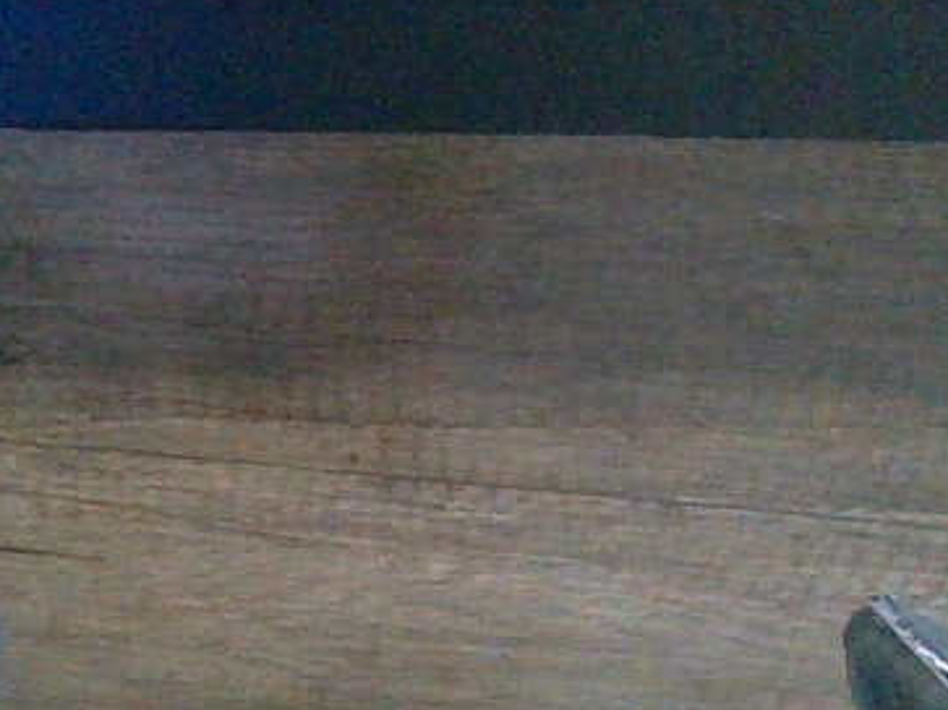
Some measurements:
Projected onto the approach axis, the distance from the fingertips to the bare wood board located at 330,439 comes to 11 cm.
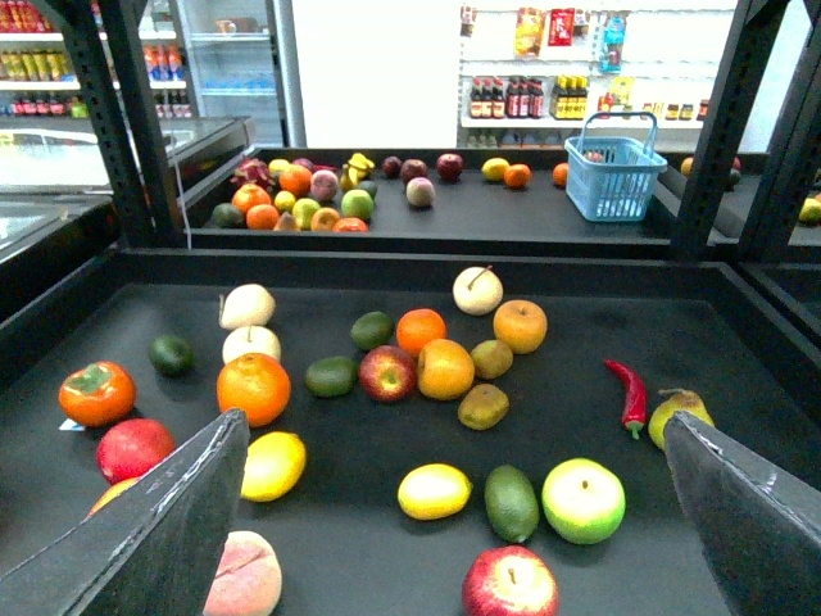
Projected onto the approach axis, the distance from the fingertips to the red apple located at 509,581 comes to 18 cm.
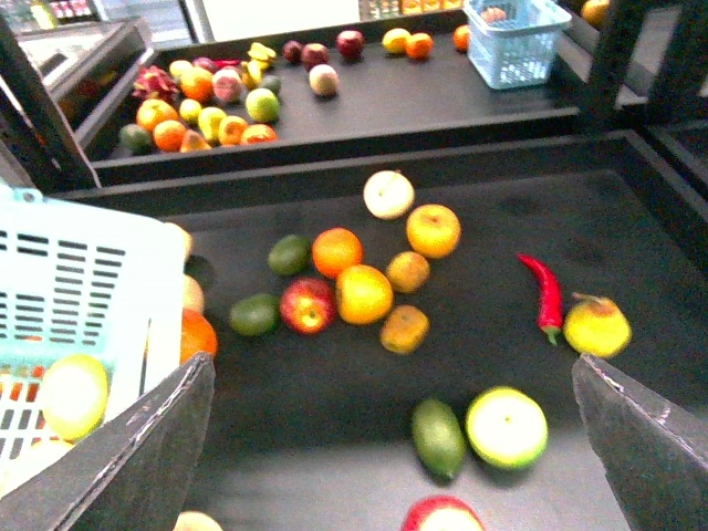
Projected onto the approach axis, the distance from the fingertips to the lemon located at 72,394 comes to 23 cm.
